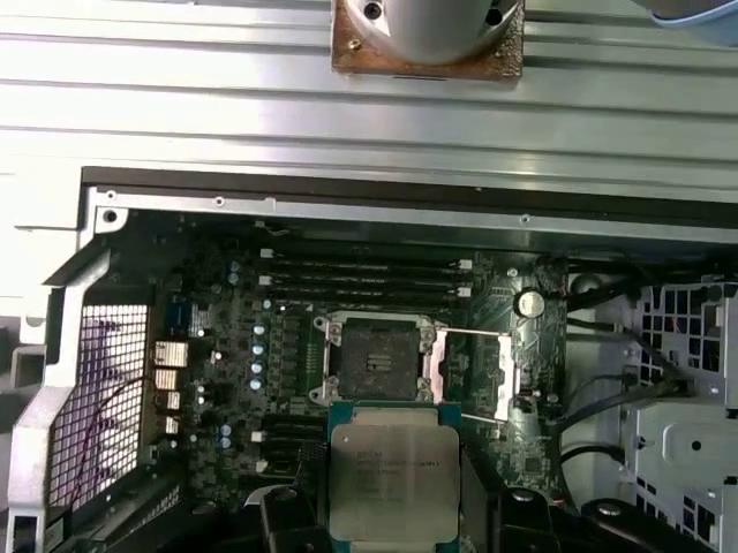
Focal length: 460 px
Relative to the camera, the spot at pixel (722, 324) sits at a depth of 0.274 m.
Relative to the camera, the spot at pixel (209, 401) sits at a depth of 0.347 m.
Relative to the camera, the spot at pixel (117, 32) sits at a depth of 0.385 m.
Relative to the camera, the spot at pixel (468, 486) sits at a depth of 0.136 m.
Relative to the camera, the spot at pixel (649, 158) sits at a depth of 0.379 m.
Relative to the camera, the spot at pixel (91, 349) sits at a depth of 0.243 m.
